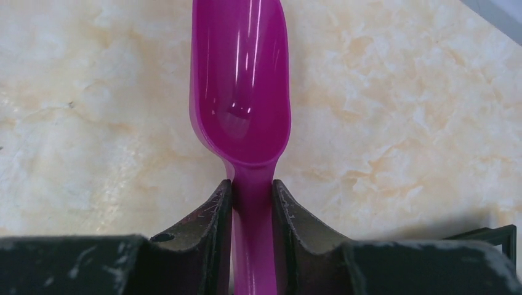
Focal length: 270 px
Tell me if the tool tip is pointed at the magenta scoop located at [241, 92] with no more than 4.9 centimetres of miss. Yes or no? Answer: Yes
